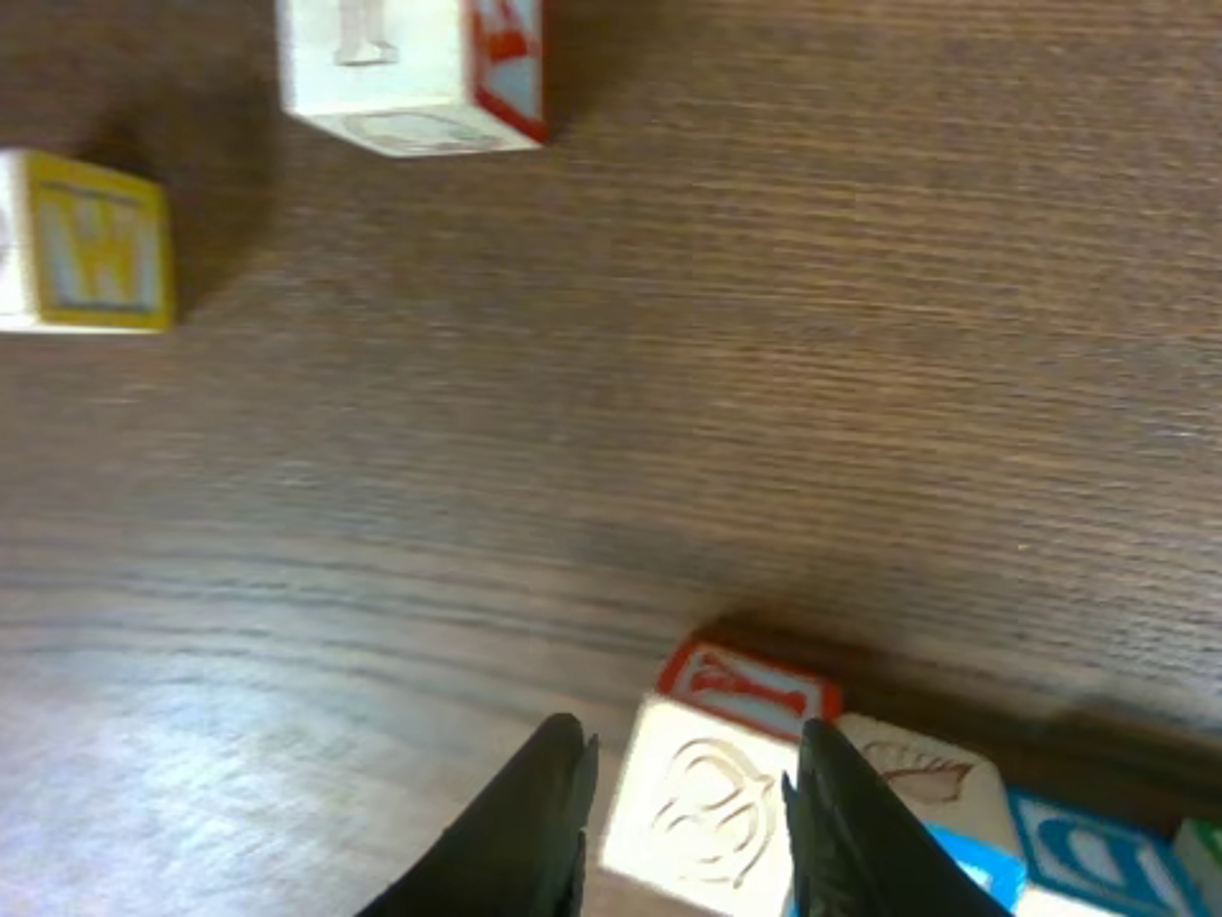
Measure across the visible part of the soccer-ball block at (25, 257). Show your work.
Real size: about 3.1 cm
Edges: (25, 151), (25, 329)
Apparent size = 329 - 151 = 178 px
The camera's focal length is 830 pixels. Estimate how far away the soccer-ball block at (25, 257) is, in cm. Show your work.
Distance from the camera = focal length * real size / apparent size = 830 * 3.1 / 178 = 14.5 cm
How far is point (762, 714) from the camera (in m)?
0.131
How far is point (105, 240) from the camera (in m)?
0.155
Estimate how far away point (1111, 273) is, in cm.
13.3
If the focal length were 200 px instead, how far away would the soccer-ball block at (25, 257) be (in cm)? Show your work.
Distance from the camera = focal length * real size / apparent size = 200 * 3.1 / 178 = 3.5 cm
